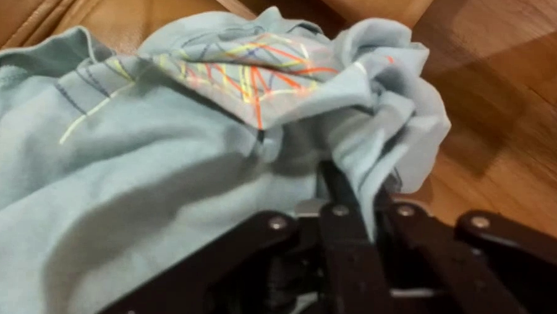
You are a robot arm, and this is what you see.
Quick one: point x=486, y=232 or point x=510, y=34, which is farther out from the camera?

point x=510, y=34

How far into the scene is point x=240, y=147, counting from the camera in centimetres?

16.6

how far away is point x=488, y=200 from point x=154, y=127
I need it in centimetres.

73.9

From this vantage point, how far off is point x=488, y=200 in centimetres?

78.4

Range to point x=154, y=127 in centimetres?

17.1

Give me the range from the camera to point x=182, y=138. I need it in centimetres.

17.0

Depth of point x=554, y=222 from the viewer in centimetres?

79.1

